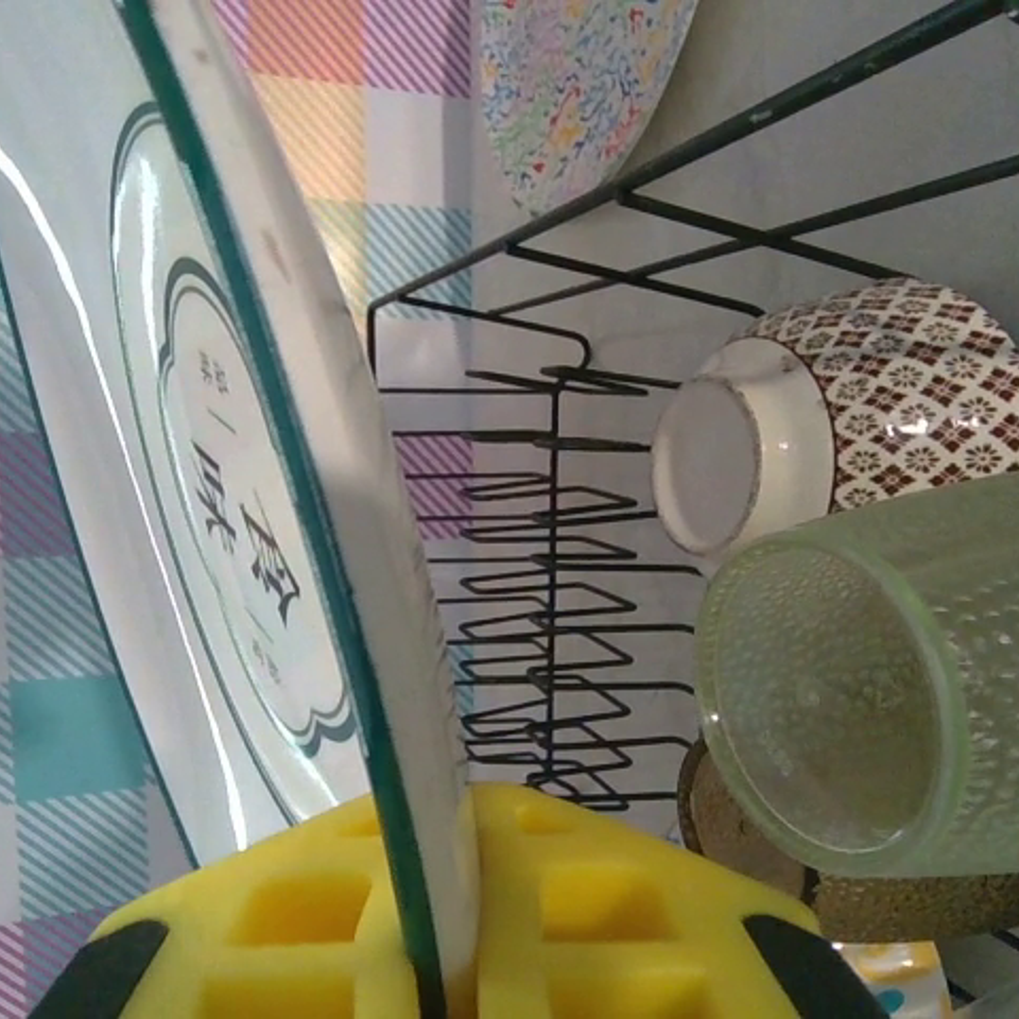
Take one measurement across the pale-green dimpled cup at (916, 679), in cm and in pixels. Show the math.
Actual size ≈ 6.0 cm
Endpoints: (916, 495), (916, 875)
Apparent size = 875 - 495 = 380 px
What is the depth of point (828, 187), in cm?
30.6
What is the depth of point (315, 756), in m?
0.143
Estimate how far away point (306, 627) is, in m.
0.125
